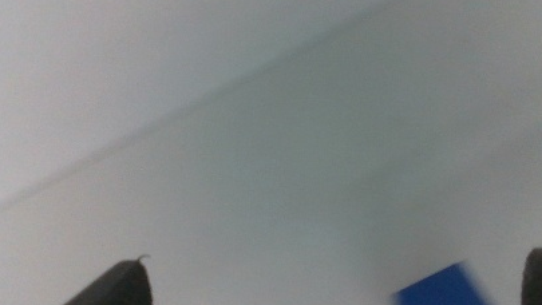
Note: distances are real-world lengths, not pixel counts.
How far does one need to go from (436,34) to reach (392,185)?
19.4 centimetres

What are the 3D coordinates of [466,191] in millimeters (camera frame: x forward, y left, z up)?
(558, -183, -37)

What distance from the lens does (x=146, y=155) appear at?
63.9cm

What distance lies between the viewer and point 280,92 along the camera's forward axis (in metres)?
0.65

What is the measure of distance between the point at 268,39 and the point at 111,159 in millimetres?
205

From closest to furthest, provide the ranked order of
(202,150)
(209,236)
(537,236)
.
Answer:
(537,236), (209,236), (202,150)

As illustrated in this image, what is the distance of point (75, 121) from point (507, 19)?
1.529ft

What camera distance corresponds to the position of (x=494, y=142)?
57.8 centimetres

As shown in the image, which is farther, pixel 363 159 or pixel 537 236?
pixel 363 159

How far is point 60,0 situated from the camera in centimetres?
49.0

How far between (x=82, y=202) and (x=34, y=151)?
0.220ft

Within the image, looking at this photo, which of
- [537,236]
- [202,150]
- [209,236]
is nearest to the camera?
[537,236]

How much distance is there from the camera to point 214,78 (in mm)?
646

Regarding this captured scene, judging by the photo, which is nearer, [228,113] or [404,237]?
[404,237]

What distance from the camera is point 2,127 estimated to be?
22.22 inches

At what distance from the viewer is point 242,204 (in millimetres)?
593

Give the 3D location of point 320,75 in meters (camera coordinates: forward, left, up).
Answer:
(0.654, -0.054, 0.084)

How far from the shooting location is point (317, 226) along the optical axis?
0.57 m

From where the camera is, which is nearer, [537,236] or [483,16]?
[537,236]

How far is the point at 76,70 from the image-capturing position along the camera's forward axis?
55.3cm

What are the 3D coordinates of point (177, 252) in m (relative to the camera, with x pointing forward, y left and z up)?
(0.579, 0.087, -0.093)

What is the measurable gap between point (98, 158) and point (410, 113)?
326mm

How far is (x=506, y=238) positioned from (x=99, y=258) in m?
0.38
